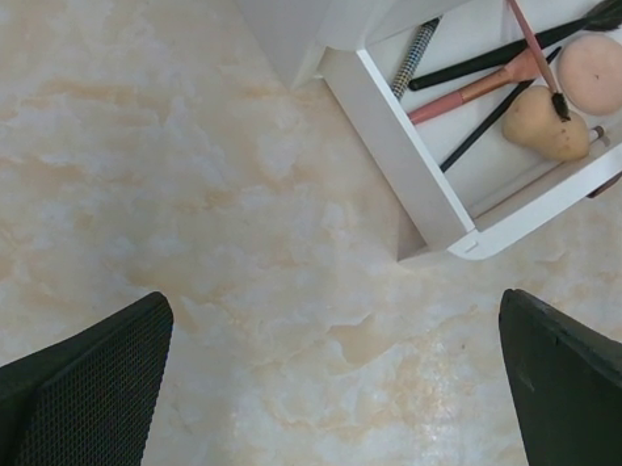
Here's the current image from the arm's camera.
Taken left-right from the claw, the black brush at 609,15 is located 19.2 centimeters to the right.
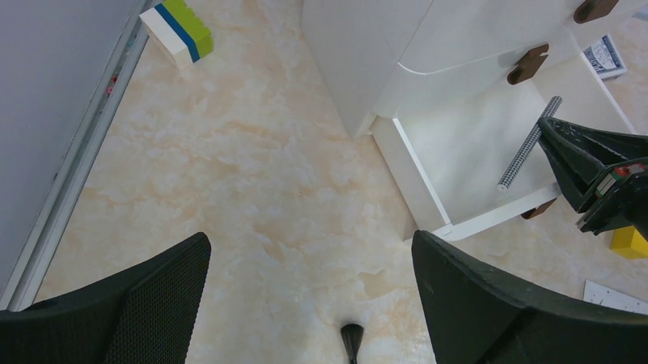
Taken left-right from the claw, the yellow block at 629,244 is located 35.8 centimeters to the right.
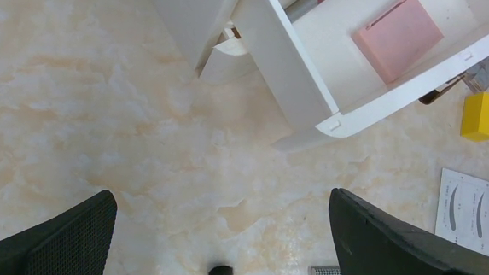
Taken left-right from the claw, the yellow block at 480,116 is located 29.3 centimeters to the right.
